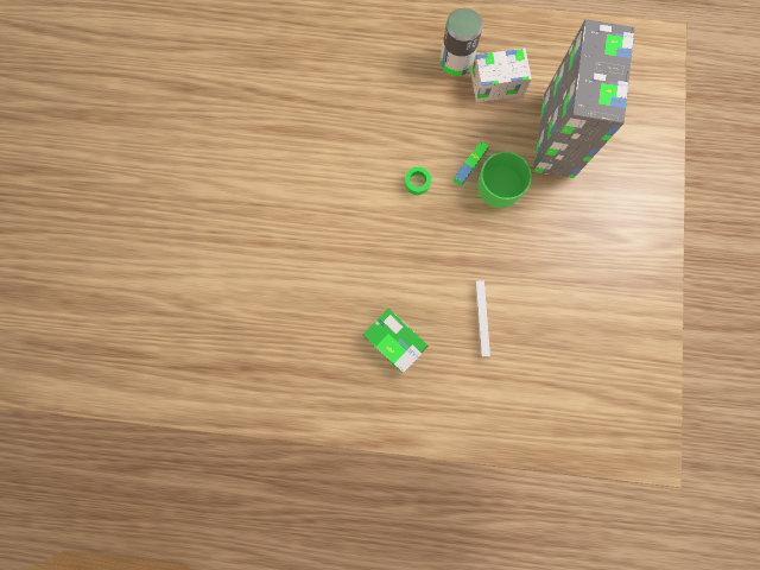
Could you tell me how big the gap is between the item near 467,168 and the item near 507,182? 1.6 cm.
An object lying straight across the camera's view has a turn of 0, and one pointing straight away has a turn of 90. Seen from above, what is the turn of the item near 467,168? 54 degrees.
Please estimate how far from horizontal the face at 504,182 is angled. 0 degrees.
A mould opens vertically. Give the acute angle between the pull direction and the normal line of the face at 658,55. 0 degrees.
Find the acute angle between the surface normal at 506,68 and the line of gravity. 0 degrees.
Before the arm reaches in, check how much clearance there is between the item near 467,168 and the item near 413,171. 4.3 cm.
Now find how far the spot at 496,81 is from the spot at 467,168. 16.9 cm.
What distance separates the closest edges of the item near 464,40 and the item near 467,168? 15.0 cm.
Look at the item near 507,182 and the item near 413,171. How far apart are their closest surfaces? 8.9 cm.
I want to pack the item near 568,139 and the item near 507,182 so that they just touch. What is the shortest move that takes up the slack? 2.7 cm.
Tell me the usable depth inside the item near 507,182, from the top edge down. 5.2 cm.
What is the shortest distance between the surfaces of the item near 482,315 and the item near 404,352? 9.5 cm.
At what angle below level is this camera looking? 80 degrees.
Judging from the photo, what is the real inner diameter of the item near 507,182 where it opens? 8.6 cm.
